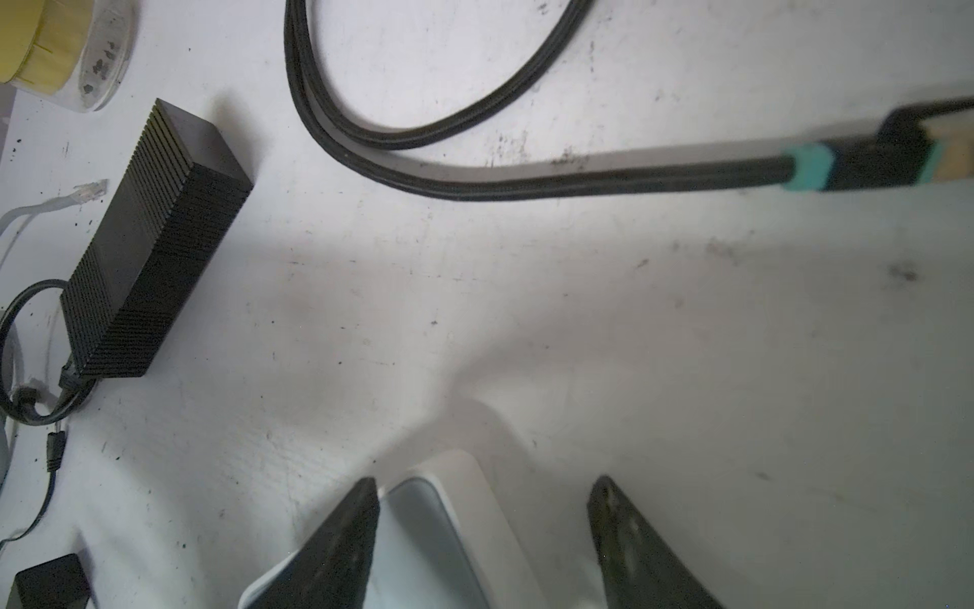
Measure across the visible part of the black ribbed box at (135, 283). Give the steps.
True size ≈ 15.1 cm
Edge pixels: (90, 376), (213, 125)
Size in the image = √((213 − 90)² + (376 − 125)²) = 280 px
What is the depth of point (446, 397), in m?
0.122
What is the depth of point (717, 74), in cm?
9.7
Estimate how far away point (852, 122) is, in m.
0.083
